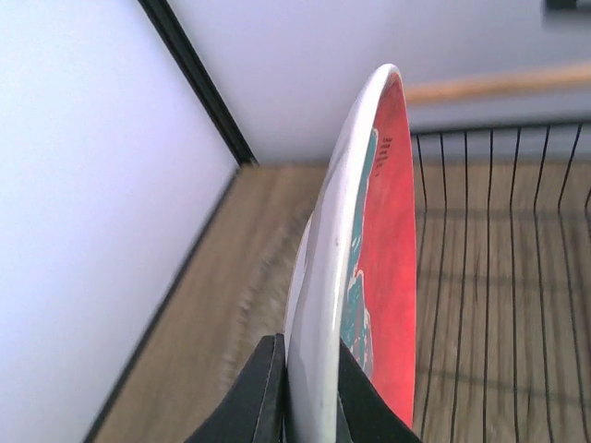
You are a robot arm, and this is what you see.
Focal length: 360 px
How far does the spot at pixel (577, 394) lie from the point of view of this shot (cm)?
Close to 34.4 cm.
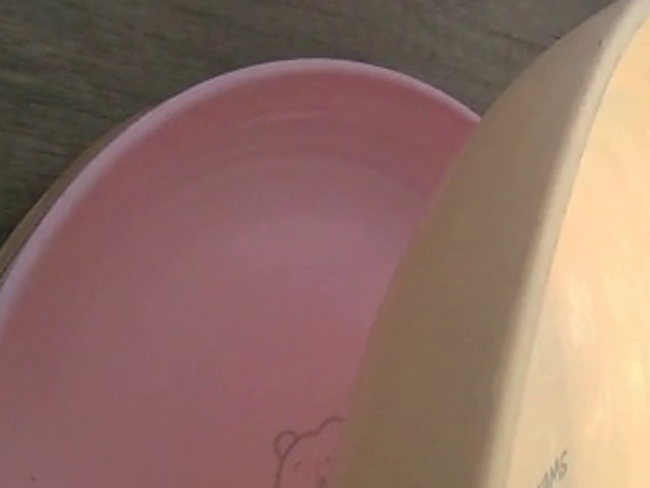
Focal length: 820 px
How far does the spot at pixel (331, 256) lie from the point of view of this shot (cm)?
Close to 19.5 cm.
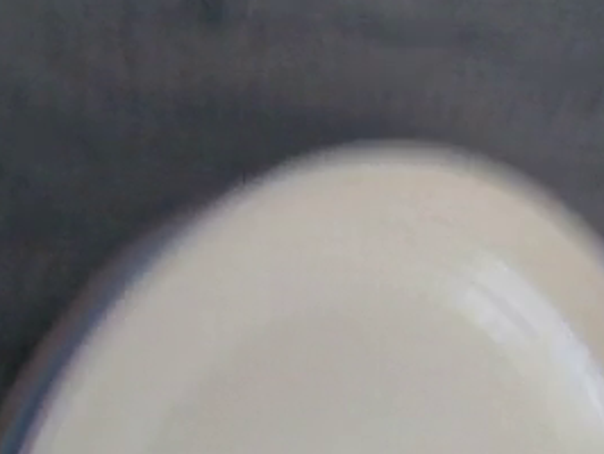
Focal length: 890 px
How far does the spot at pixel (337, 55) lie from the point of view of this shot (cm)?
Close to 25.2 cm.
